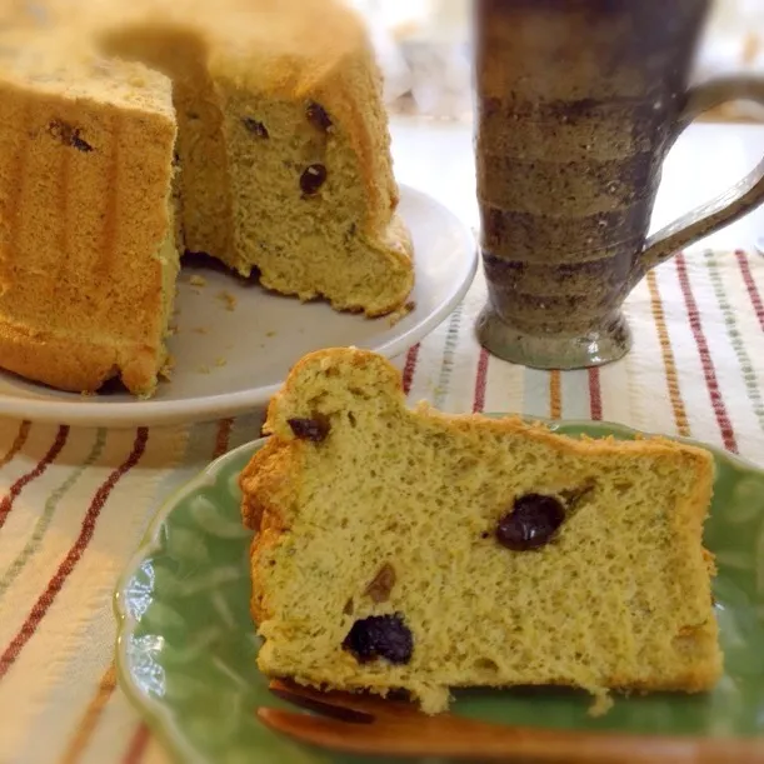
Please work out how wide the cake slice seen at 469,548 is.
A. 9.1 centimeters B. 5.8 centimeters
B.
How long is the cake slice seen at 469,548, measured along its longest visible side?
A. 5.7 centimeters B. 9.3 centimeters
B.
